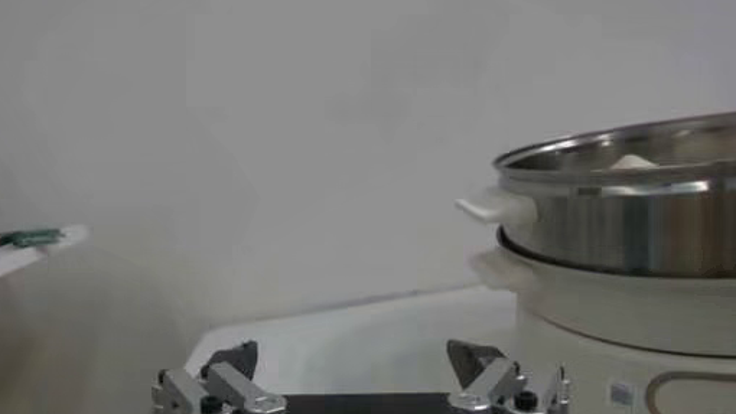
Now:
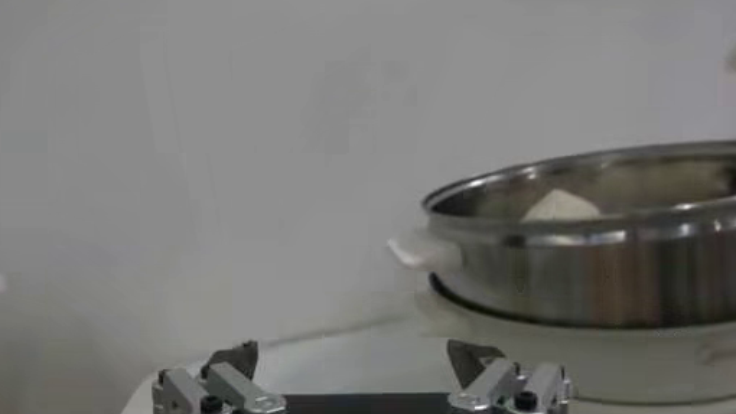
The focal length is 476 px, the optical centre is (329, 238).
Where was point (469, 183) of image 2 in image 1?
[541, 148]
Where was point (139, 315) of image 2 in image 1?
[204, 273]
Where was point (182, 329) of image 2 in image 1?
[244, 288]
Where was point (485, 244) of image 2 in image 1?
[559, 197]
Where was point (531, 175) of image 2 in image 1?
[605, 142]
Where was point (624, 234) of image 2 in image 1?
[706, 183]
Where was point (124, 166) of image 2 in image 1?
[196, 130]
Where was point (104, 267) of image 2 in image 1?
[174, 226]
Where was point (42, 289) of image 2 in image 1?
[117, 244]
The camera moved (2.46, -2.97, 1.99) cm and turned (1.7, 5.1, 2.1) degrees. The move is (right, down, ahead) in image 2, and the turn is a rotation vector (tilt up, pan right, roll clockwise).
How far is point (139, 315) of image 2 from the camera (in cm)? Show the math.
Match in image 1: (204, 273)
Lens distortion: small
With the camera's turn undone = (204, 273) rotated by (-1.7, -5.1, -2.1) degrees = (159, 294)
Disparity in y = 294 - 315 = -21 px
Pixels from centre = 294 - 238 = 56 px
Depth = (focal length * move down - pixels from centre * move ahead) / disparity = (476 * (-2.97) - 56 * 1.99) / (-21) = (-1413.72 - 111.44) / (-21) = -1525.16 / (-21) = 72.6 cm
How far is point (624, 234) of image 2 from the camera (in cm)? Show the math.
Match in image 1: (706, 183)
Lens distortion: small
With the camera's turn undone = (706, 183) rotated by (-1.7, -5.1, -2.1) degrees = (639, 188)
Disparity in y = 188 - 234 = -46 px
Pixels from centre = 188 - 238 = -50 px
Depth = (focal length * move down - pixels from centre * move ahead) / disparity = (476 * (-2.97) - (-50) * 1.99) / (-46) = (-1413.72 - (-99.5)) / (-46) = -1314.22 / (-46) = 28.6 cm
